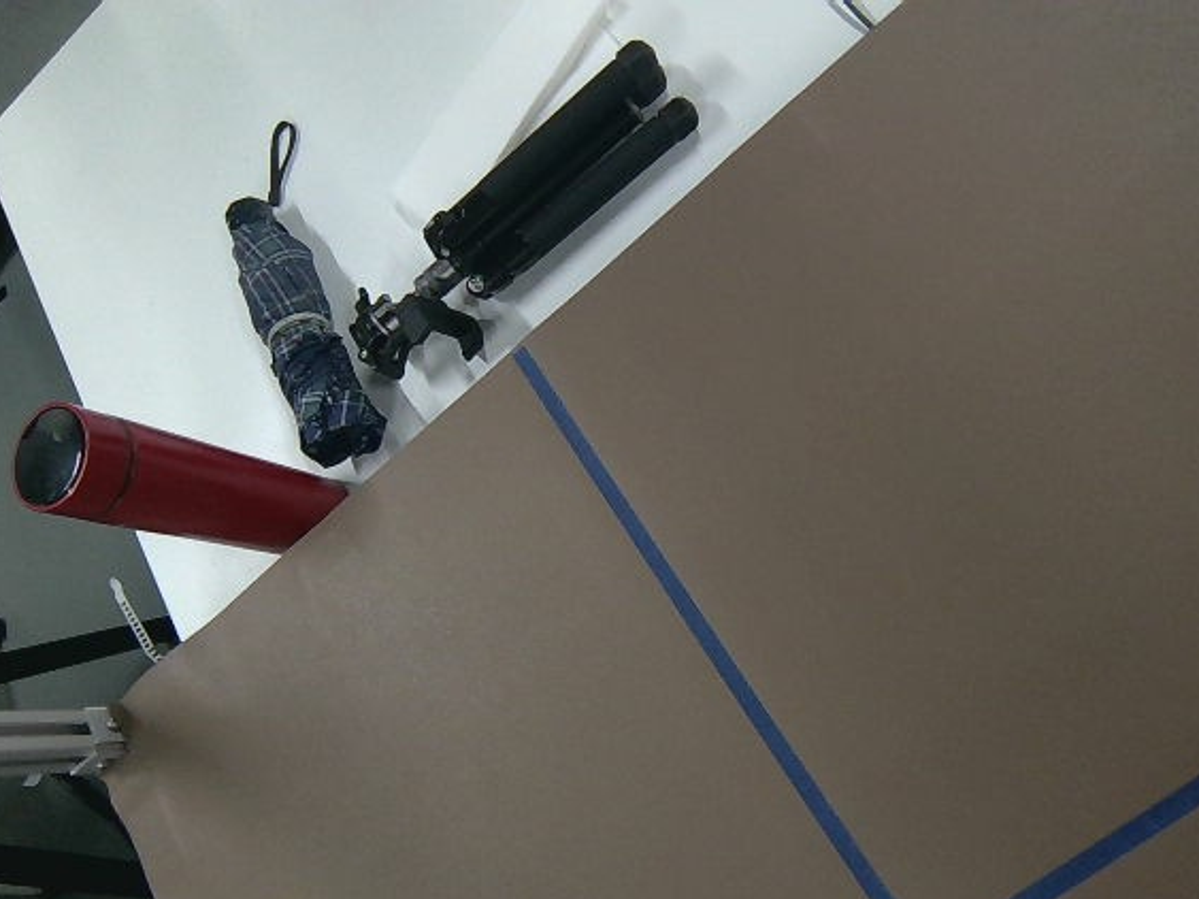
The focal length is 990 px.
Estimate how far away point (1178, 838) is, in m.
0.429
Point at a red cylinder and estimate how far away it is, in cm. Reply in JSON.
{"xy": [94, 467], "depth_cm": 55.8}
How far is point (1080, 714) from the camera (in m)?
0.451
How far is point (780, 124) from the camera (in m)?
0.557
